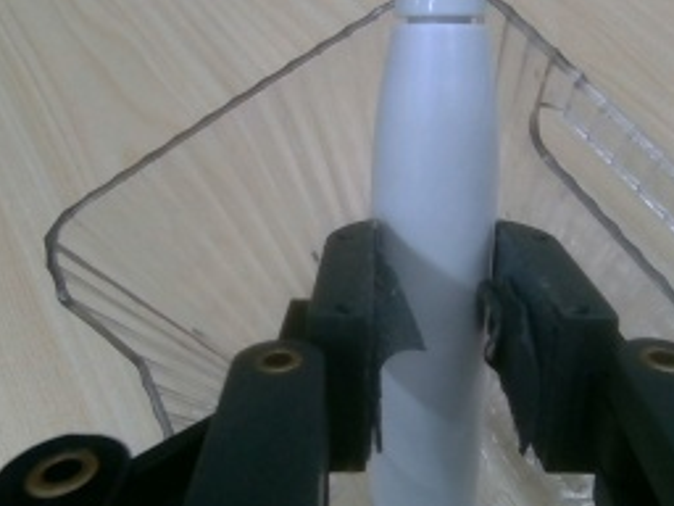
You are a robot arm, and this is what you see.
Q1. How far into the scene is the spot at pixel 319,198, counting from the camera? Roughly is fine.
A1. It's roughly 22 cm from the lens.

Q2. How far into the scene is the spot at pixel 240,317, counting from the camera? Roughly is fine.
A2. It's roughly 21 cm from the lens.

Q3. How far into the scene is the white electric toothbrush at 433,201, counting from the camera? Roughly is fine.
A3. It's roughly 8 cm from the lens.

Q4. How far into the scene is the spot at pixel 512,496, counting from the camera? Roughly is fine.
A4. It's roughly 17 cm from the lens.

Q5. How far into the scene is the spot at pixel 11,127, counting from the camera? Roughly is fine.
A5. It's roughly 26 cm from the lens.

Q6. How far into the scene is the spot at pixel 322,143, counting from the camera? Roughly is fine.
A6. It's roughly 23 cm from the lens.

